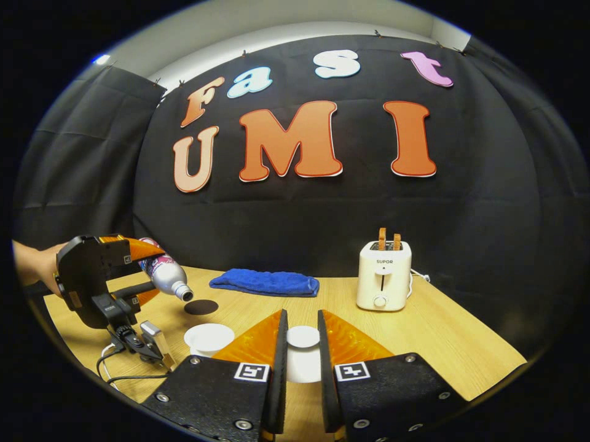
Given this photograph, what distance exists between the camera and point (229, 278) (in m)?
0.64

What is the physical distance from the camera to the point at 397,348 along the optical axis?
0.778ft

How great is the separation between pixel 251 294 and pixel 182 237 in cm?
51.7

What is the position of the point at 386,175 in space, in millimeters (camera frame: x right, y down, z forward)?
(280, -160, 543)

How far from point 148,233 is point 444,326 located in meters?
1.34

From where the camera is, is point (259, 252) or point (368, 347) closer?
point (368, 347)

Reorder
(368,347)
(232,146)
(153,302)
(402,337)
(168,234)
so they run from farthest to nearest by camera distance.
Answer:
1. (168,234)
2. (232,146)
3. (153,302)
4. (402,337)
5. (368,347)

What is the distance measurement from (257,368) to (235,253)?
0.74 m

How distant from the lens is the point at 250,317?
0.43 meters

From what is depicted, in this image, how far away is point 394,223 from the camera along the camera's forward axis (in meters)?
0.56

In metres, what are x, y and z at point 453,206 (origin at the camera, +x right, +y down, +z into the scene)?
(0.497, -0.056, 0.464)

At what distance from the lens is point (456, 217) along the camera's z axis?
1.527ft

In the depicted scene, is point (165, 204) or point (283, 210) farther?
point (165, 204)

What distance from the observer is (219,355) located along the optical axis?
7.8 cm

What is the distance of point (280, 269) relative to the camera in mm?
719

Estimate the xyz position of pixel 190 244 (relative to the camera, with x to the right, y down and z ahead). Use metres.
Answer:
(-0.499, 0.121, 0.831)

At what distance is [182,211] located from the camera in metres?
0.83

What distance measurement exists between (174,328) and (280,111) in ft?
2.87

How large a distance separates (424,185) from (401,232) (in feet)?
0.62

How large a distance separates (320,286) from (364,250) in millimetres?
247

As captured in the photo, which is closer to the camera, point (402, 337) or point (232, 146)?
point (402, 337)

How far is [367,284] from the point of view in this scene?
40.4cm

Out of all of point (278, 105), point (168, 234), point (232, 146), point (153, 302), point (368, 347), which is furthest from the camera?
point (168, 234)
